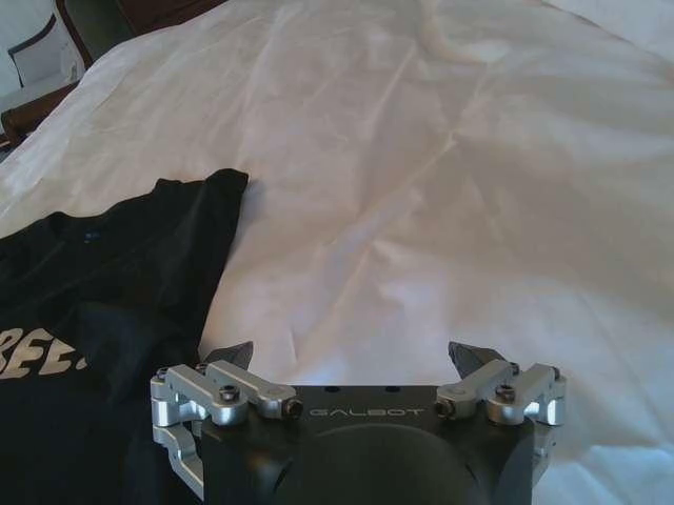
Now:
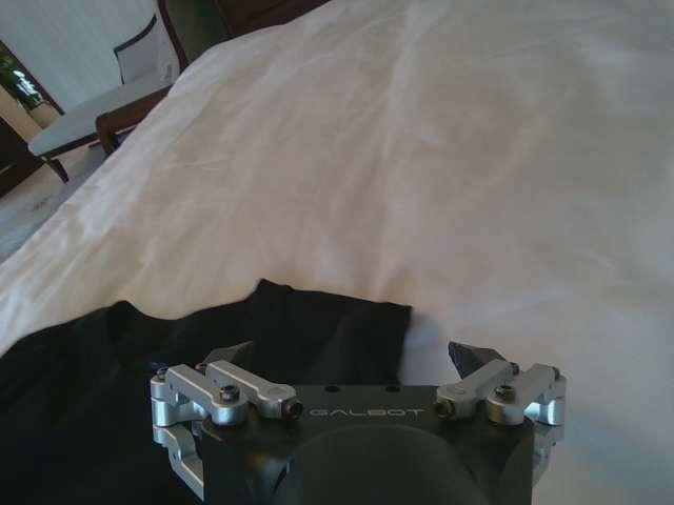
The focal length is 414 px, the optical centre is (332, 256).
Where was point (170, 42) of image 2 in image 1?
[72, 42]
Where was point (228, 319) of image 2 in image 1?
[138, 205]
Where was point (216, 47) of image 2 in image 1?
[122, 44]
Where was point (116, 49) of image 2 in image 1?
[12, 51]
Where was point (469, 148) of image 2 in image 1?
[294, 94]
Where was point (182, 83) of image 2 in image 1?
[91, 75]
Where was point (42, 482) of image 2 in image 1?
[18, 303]
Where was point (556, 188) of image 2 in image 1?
[334, 108]
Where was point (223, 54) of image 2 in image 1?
[128, 49]
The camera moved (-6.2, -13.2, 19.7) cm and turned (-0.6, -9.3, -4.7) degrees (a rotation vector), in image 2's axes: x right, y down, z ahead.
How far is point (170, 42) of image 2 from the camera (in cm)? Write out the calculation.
In image 1: (72, 42)
Lens distortion: small
Corrected for the turn = (72, 42) rotated by (0.6, 9.3, 4.7) degrees = (173, 37)
Parallax in y = 37 - 42 = -5 px, too small to triangulate
Depth ≈ 245.8 cm
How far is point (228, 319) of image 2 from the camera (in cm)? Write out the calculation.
In image 1: (138, 205)
Lens distortion: small
Corrected for the turn = (138, 205) rotated by (0.6, 9.3, 4.7) degrees = (219, 192)
Parallax in y = 192 - 319 = -127 px
Pixels from centre = 192 - 256 = -64 px
Depth = (focal length × move down - pixels from centre × move ahead) / parallax = (414 × (-13.2) - (-64) × 19.7) / (-127) = (-5464.8 - (-1260.8)) / (-127) = -4204 / (-127) = 33.1 cm
